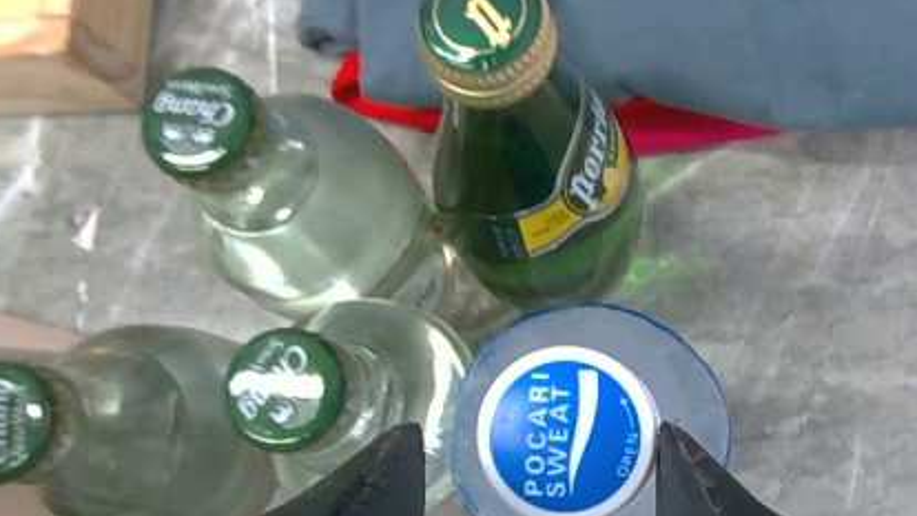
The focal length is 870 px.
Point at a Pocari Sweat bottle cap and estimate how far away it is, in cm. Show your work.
Location: (565, 424)
Edges: (503, 370), (630, 497)
Size in pixels = sqrt((630 - 503)**2 + (497 - 370)**2) = 180 px
True size ~ 2.9 cm
Depth = focal length * true size / size in pixels = 870 * 2.9 / 180 = 14.0 cm
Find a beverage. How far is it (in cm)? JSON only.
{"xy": [118, 432], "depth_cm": 20.6}
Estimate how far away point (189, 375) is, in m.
0.231
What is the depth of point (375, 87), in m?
0.324
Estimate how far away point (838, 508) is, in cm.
33.5
